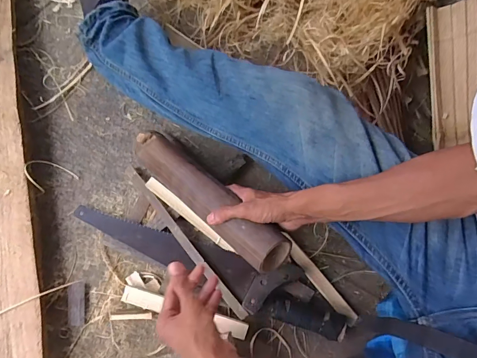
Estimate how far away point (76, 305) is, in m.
0.645
